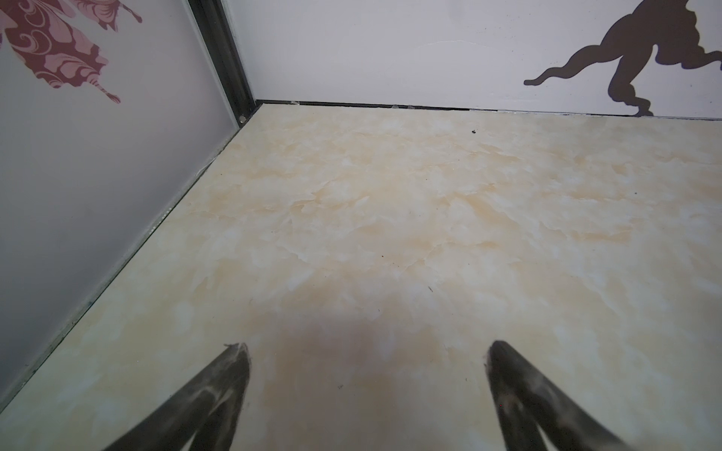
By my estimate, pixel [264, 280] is 205 mm from the camera.
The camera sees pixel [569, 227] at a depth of 231 mm.
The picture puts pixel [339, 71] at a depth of 401 mm.
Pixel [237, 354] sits 84 mm from the camera.
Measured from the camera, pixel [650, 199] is 251 mm away.
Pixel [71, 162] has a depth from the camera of 231 mm.
